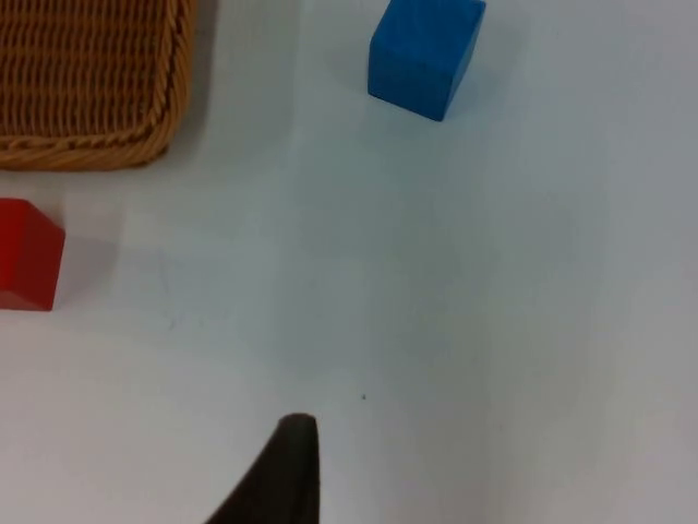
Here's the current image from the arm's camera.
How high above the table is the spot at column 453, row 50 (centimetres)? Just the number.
5.2
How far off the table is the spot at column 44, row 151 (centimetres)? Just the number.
6.7
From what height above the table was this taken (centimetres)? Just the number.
35.9
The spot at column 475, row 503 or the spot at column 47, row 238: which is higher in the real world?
spot at column 47, row 238
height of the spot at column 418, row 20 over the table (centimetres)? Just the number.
5.2
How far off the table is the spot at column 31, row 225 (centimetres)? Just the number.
4.1
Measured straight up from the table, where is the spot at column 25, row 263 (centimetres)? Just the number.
3.9
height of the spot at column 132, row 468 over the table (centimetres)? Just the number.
0.0
